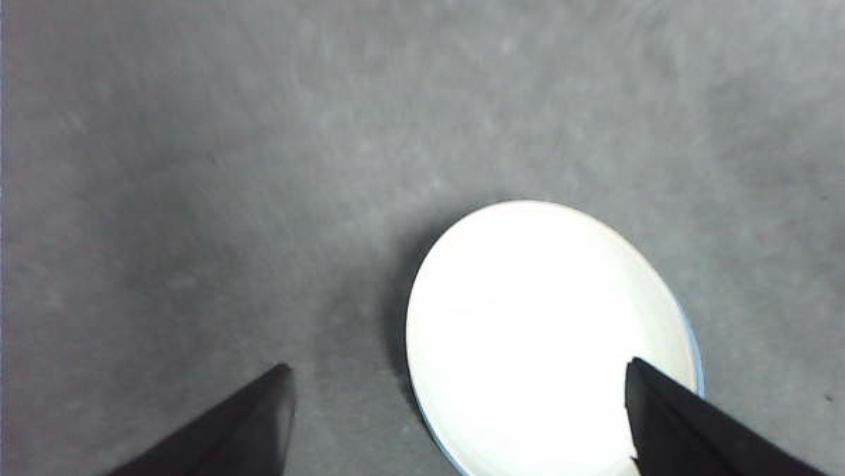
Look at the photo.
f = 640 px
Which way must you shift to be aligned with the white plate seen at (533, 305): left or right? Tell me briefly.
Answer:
Right!
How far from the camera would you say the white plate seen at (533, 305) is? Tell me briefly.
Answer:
44.3 cm.
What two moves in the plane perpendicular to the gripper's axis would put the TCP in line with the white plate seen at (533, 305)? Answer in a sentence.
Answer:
Go 4.9 cm right and 13.6 cm down.
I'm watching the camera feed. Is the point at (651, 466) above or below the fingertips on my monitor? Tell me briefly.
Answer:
The point at (651, 466) appears below the fingertips in the photo.
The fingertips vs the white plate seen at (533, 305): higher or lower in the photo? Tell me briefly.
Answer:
The fingertips are lower in the photo.
